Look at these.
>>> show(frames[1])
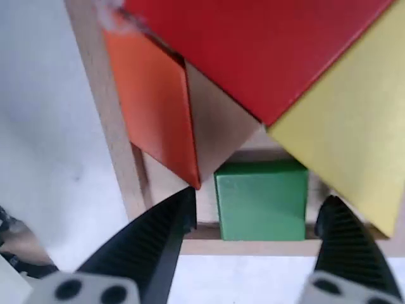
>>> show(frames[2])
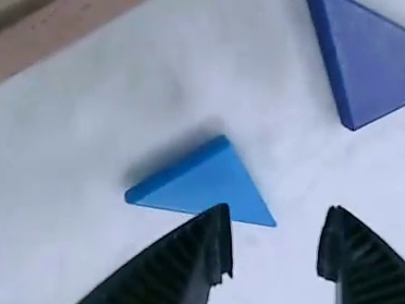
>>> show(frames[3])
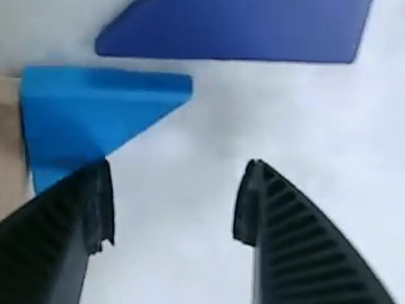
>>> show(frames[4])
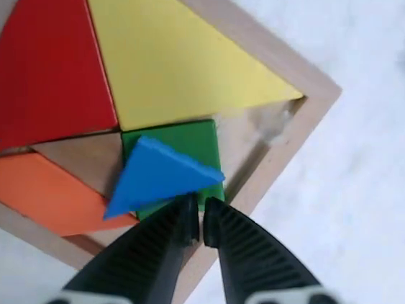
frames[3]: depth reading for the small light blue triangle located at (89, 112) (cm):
12
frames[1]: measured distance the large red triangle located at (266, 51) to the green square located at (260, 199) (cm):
6
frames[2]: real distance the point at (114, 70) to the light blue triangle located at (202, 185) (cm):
4
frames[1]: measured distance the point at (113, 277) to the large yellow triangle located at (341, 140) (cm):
9
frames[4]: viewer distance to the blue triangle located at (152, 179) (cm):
13
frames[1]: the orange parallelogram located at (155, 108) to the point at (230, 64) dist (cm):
3
